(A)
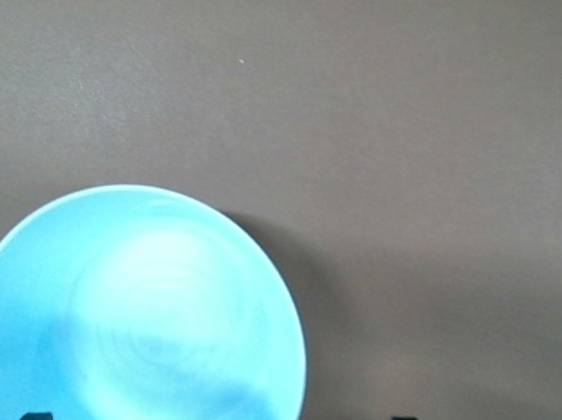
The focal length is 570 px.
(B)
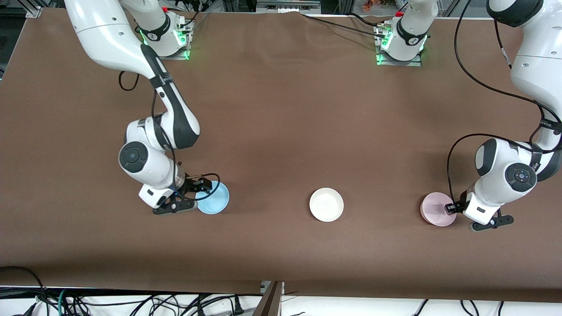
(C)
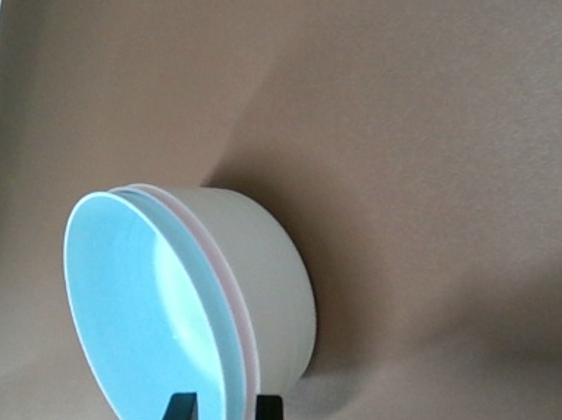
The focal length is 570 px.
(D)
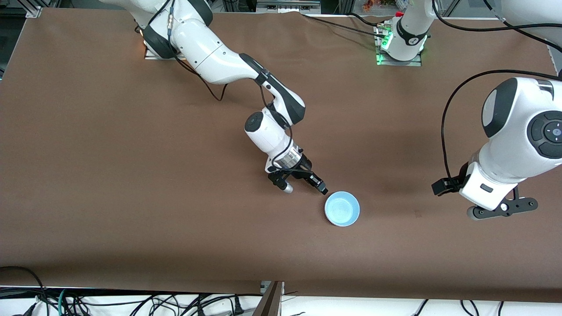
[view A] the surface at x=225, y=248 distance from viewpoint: 22.3 cm
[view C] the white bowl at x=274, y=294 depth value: 21.4 cm
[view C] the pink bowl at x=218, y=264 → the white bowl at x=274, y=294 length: 2.6 cm
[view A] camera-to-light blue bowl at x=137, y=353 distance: 23.0 cm
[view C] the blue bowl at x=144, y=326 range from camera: 28.8 cm
